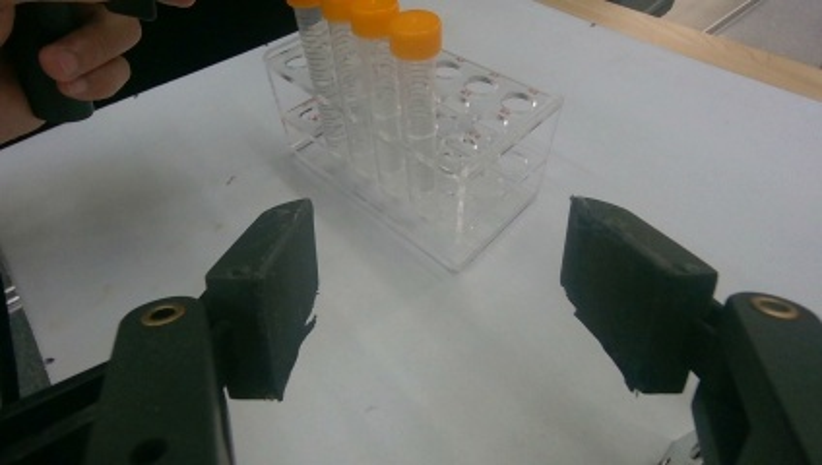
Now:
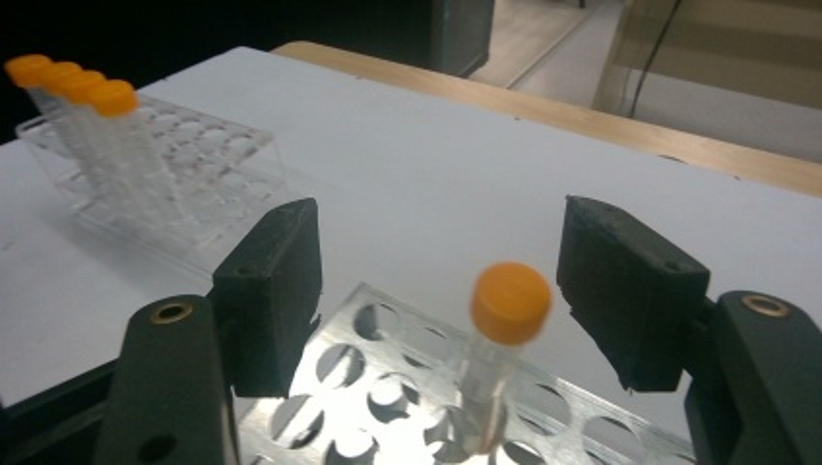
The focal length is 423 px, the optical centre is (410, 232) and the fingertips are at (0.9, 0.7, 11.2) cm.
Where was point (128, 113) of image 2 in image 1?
[430, 56]
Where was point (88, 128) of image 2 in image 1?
[353, 66]
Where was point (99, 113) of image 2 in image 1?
[392, 52]
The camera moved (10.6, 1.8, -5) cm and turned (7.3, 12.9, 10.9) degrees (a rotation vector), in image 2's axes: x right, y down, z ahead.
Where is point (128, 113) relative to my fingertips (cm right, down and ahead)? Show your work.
Same point in image 1: (430, 56)
Lens distortion: small
With the camera's turn undone = (430, 56) rotated by (-7.3, -12.9, -10.9) degrees = (307, 121)
Shift in x = 307 - 128 = 179 px
Pixels from centre = 307 - 410 = -103 px
Depth = (focal length * move right - pixels from centre * move ahead) / shift = (423 * 10.6 - (-103) * (-5)) / 179 = (4483.8 - 515) / 179 = 3968.8 / 179 = 22.2 cm
Right of the camera ≈ -15.0 cm
Down from the camera ≈ -6.3 cm
From the fingertips = (right, down, depth) - fingertips = (-15.0, -6.3, 22.2) - (0.9, 0.7, 11.2) = (-15.9, -7.0, 11.0) cm
Would closing now pinch that exact spot? no
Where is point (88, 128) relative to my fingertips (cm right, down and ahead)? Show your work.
Same point in image 1: (353, 66)
Lens distortion: small
With the camera's turn undone = (353, 66) rotated by (-7.3, -12.9, -10.9) degrees = (229, 140)
Shift in x = 229 - 88 = 141 px
Pixels from centre = 229 - 410 = -181 px
Depth = (focal length * move right - pixels from centre * move ahead) / shift = (423 * 10.6 - (-181) * (-5)) / 141 = (4483.8 - 905) / 141 = 3578.8 / 141 = 25.4 cm
Right of the camera ≈ -19.6 cm
Down from the camera ≈ -6.3 cm
From the fingertips = (right, down, depth) - fingertips = (-19.6, -6.3, 25.4) - (0.9, 0.7, 11.2) = (-20.5, -7.0, 14.2) cm
Would closing now pinch that exact spot? no
